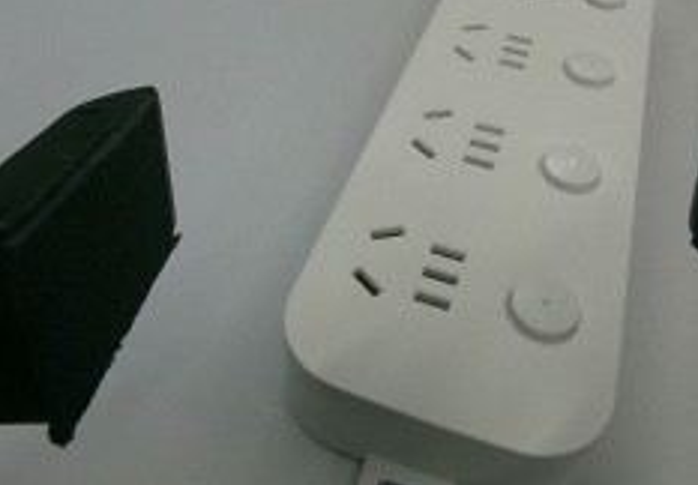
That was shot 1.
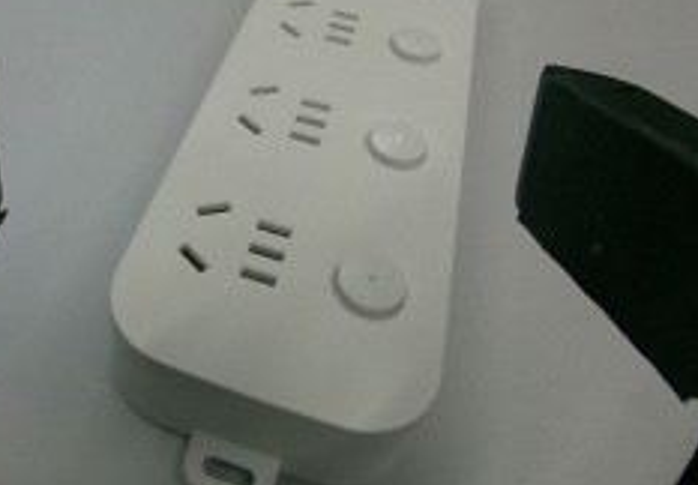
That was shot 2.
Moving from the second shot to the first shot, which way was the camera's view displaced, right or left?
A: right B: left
B
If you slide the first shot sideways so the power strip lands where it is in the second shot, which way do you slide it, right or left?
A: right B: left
B
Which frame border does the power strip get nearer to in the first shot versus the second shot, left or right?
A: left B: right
B
